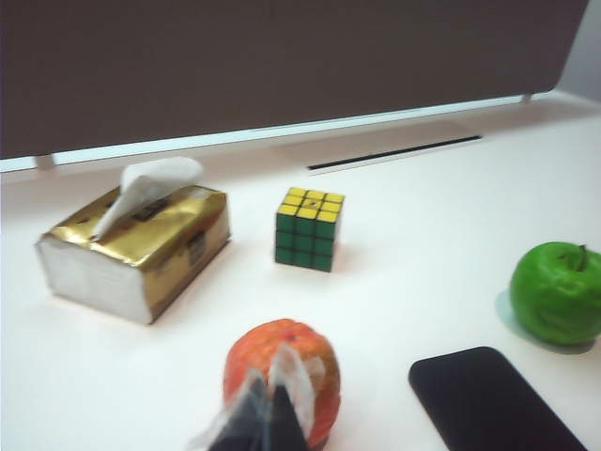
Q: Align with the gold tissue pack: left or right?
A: Left
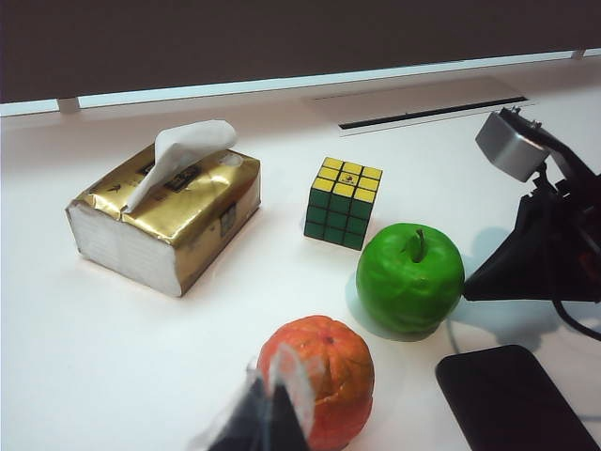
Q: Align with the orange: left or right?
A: Right
